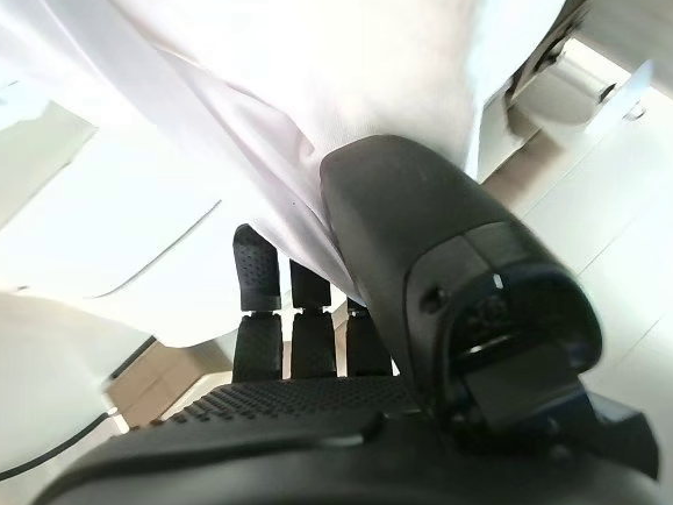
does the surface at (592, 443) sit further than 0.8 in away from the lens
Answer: yep
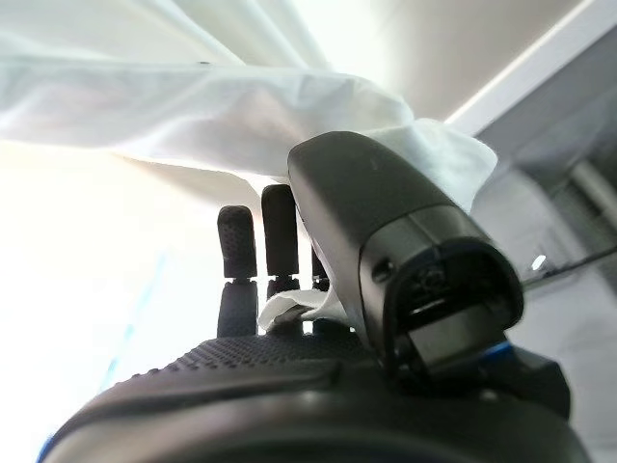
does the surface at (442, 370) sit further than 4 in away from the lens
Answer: nope
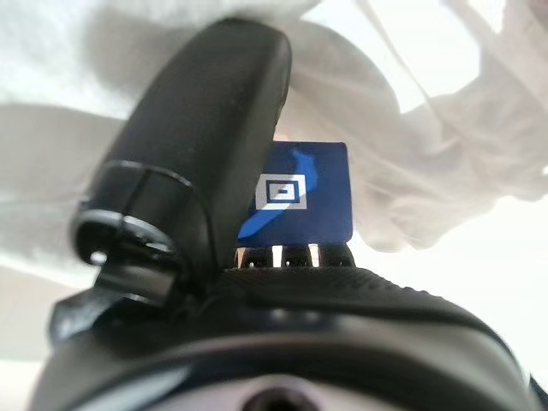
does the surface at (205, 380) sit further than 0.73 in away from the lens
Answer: yep
